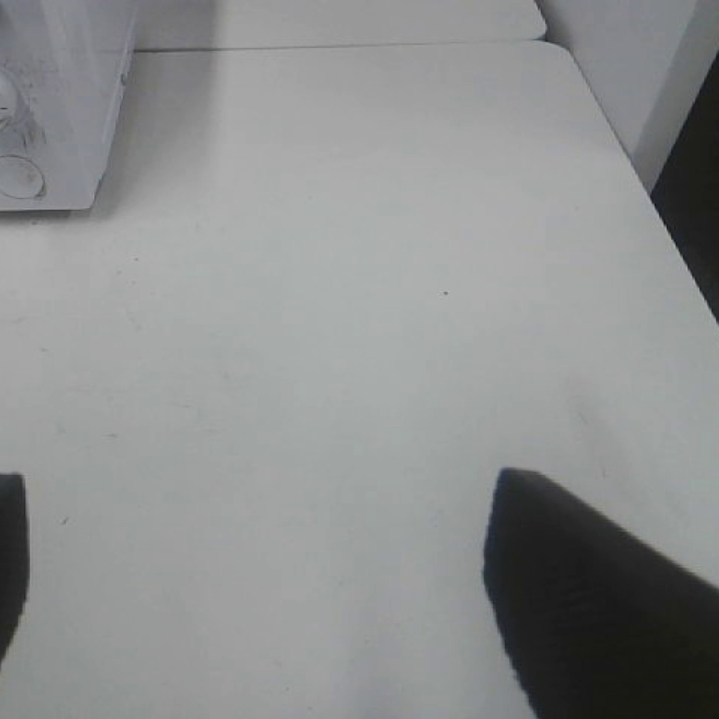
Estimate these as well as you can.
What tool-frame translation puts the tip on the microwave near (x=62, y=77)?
Left 10.9 centimeters; up 5.3 centimeters; forward 37.4 centimeters.

